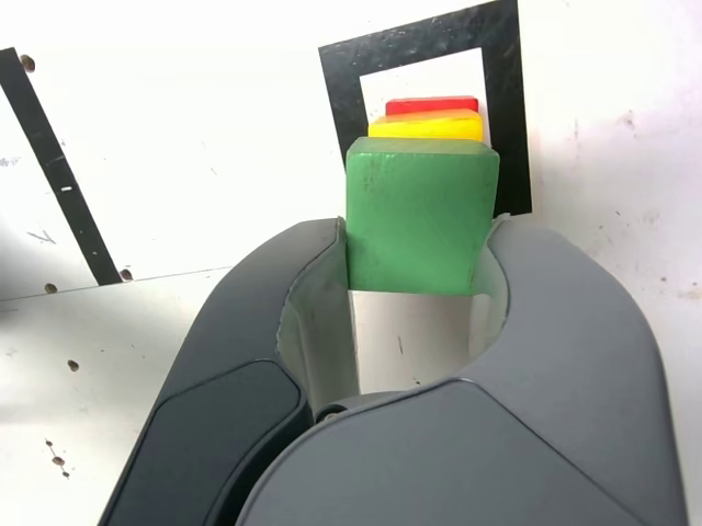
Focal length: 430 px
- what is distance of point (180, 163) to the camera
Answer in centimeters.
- 25.4 cm
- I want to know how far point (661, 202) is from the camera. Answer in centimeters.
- 22.4 cm
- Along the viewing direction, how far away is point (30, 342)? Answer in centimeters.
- 32.9 cm
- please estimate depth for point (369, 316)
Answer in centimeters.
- 27.8 cm
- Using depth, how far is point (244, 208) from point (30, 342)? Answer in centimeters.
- 21.8 cm
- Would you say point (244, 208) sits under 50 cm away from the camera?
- yes
